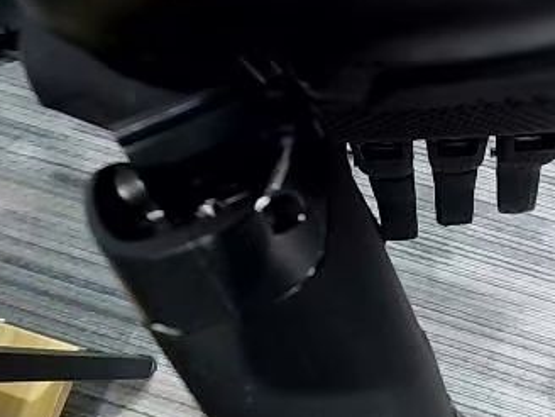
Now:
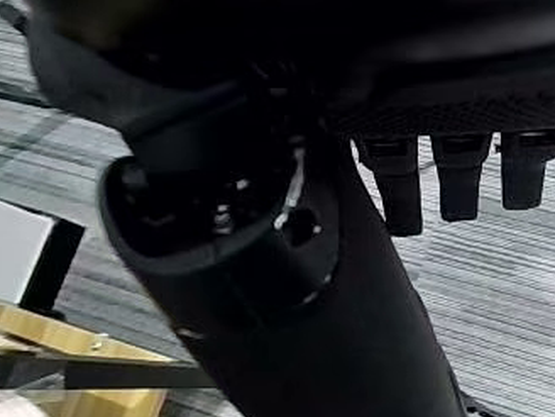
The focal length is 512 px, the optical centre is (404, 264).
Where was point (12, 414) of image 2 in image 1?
out of view
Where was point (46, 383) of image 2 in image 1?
out of view
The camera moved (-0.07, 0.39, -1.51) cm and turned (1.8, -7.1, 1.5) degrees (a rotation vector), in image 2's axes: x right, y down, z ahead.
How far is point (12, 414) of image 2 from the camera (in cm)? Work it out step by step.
Match in image 1: out of view, so can't triangulate
Depth ≈ 37.1 cm
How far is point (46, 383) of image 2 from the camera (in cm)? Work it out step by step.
Match in image 1: out of view, so can't triangulate
Depth ≈ 37.9 cm
